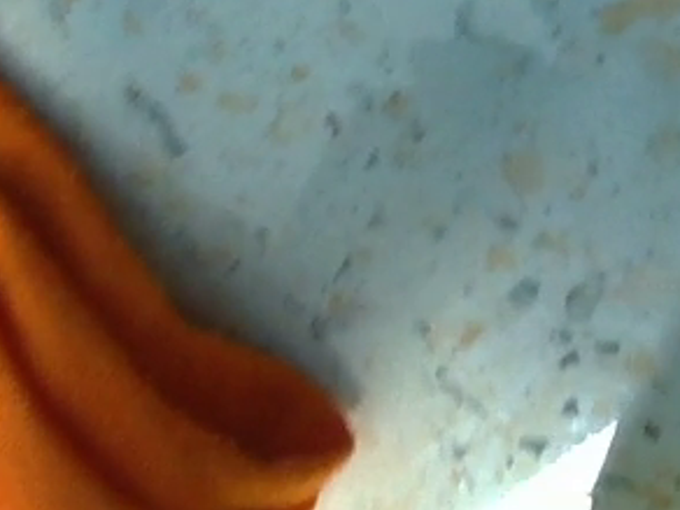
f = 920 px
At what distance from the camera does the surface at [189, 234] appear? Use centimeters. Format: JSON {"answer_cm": 9.2}
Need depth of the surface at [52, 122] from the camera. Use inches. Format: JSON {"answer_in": 3.6}
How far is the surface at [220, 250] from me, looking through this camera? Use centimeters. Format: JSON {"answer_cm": 9.1}
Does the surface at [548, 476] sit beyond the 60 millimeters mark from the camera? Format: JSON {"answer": true}
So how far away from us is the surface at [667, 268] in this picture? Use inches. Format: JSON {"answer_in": 3.1}
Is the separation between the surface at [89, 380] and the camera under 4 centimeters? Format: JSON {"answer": false}
